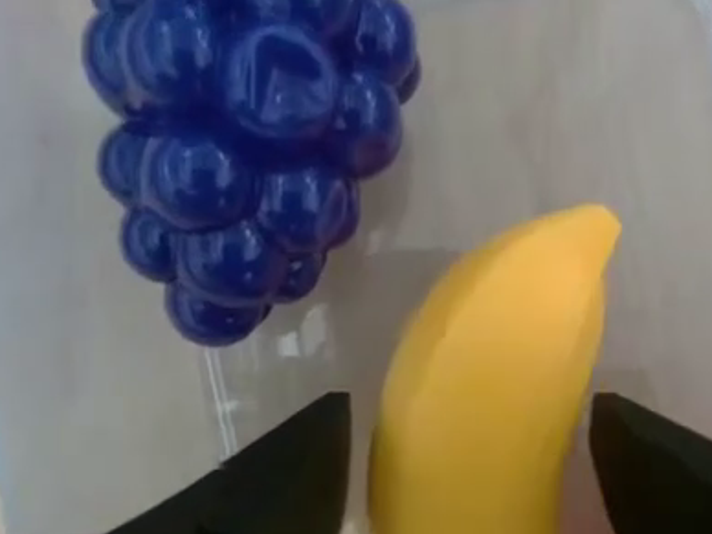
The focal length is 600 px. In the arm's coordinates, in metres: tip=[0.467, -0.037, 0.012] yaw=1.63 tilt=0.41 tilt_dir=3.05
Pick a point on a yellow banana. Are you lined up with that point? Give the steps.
Yellow banana: pixel (500, 344)
Where the gripper would land: (476, 424)
Offset right in the image: about 0.001 m
Offset up in the image: about 0.015 m
Image right, in the arm's axes = (cos(yaw), sin(yaw)) = (cos(1.63), sin(1.63)) = (-0.059, 0.998)
Image up, in the arm's axes = (-sin(yaw), cos(yaw)) = (-0.998, -0.059)
Move = offset right * image right + offset up * image up = 0.001 * (-0.059, 0.998) + 0.015 * (-0.998, -0.059) = (-0.015, 0.000) m
Target = tip + move = (0.467, -0.037) + (-0.015, 0.000) = (0.452, -0.037) m
Length of the move = sqrt((-0.015)^2 + 0.000^2) = 0.015 m
Lined up (within 0.02 m)? 0.015 < 0.02, so yes
